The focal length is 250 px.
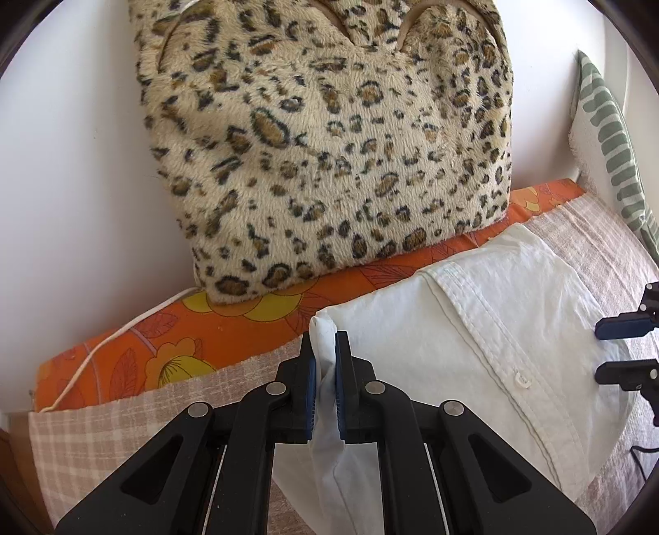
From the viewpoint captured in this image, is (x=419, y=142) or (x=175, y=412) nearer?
(x=175, y=412)

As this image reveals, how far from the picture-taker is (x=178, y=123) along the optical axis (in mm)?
126

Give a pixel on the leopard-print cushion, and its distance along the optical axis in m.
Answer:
(329, 144), 0.168 m

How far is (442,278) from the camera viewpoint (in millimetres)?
139

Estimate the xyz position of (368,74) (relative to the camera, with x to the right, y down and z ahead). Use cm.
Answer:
(3.4, -15.3, 14.7)

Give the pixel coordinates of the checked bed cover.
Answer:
(123, 428)

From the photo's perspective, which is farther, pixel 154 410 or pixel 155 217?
pixel 155 217

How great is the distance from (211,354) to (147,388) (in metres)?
0.072

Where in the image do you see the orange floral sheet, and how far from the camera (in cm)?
(231,329), 19.8 cm

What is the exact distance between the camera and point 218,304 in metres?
0.214

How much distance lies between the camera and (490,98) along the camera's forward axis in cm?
17.0

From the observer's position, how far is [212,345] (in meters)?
0.189

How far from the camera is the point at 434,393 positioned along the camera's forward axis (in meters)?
0.101

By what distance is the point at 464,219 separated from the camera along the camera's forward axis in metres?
0.229

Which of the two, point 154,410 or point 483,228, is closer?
point 154,410

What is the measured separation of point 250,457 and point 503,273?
170 millimetres

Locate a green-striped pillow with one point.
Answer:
(609, 136)

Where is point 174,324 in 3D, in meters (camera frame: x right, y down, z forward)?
(-0.141, 0.048, 0.203)

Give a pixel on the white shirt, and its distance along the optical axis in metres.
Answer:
[473,341], 0.112 metres

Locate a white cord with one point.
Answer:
(131,324)

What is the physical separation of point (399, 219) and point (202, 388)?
0.213 meters

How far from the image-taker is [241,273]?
7.56 inches
